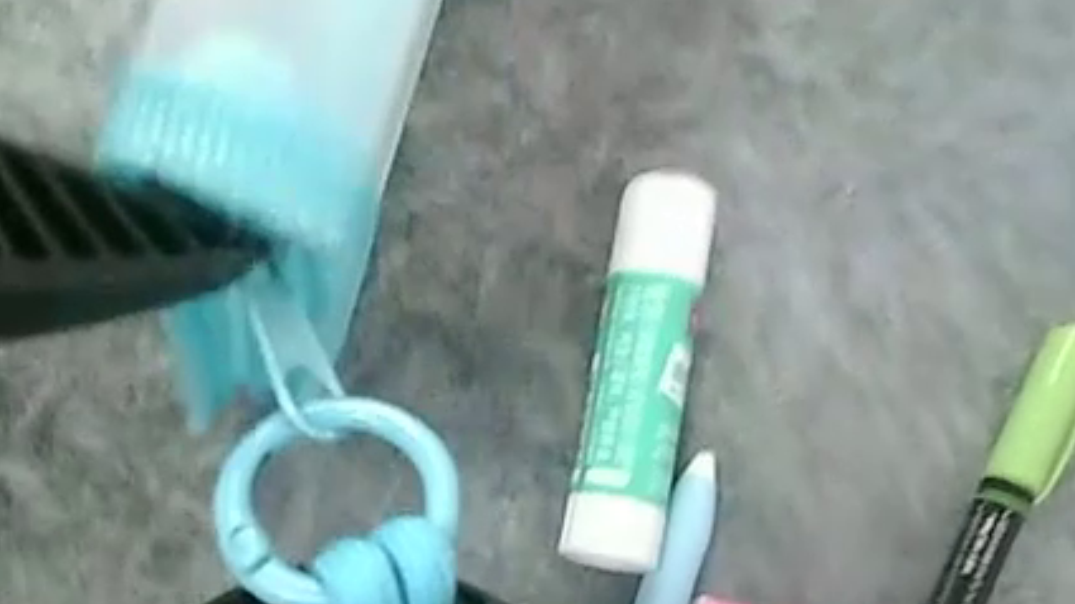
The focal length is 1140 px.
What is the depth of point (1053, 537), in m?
0.256
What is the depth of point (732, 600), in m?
0.240
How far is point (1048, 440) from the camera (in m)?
0.248
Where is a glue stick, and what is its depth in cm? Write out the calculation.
Location: (666, 208)
Endpoints: (606, 567), (677, 174)
Size in pixels = sqrt((677 - 606)^2 + (567 - 174)^2) = 399 px
True size ≈ 8.3 cm
Distance from the camera = focal length * true size / size in pixels = 1140 * 8.3 / 399 = 23.7 cm
